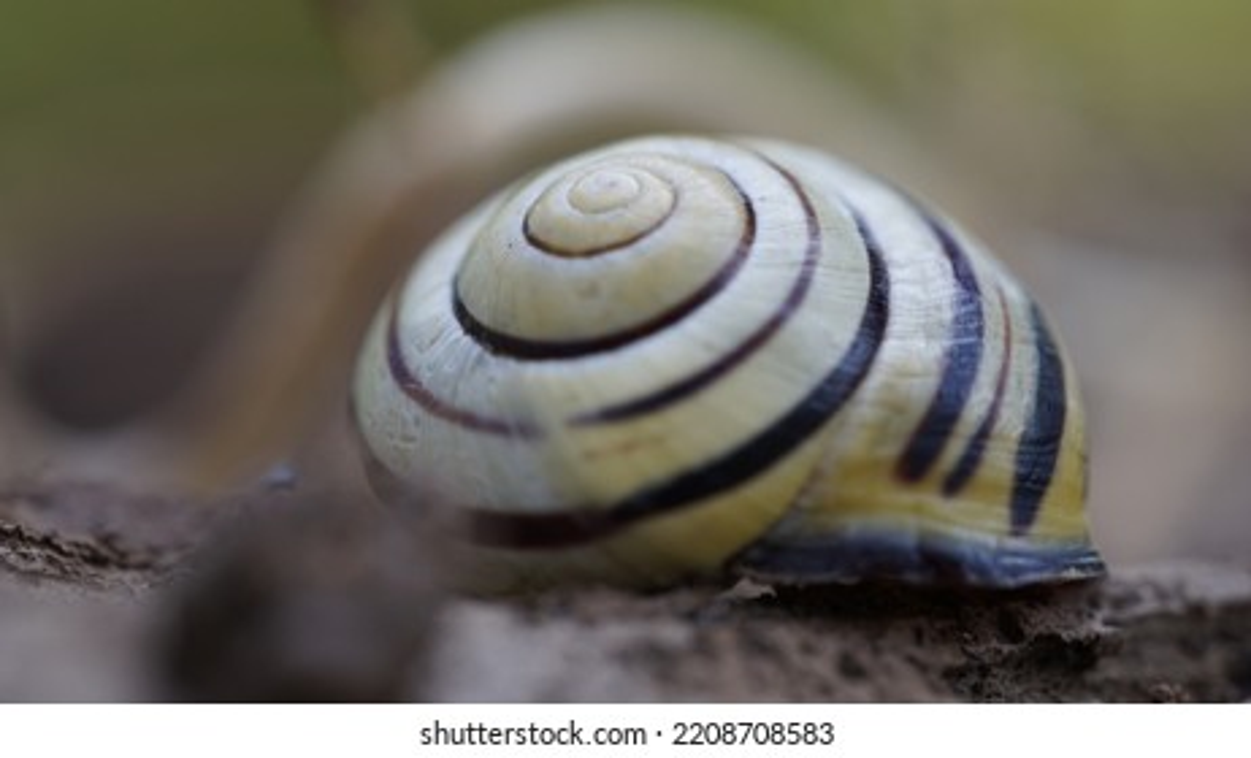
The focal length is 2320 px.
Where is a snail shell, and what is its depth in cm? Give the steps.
Location: (729, 383)
Edge pixels: (372, 334), (1081, 426)
Span in pixels = √((1081 − 372)² + (426 − 334)²) = 715 px
True span ≈ 2.0 cm
Depth = focal length × true span / span in pixels = 2320 × 2.0 / 715 = 6.5 cm
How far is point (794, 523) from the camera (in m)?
0.064
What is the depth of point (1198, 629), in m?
0.073
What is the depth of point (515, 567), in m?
0.065
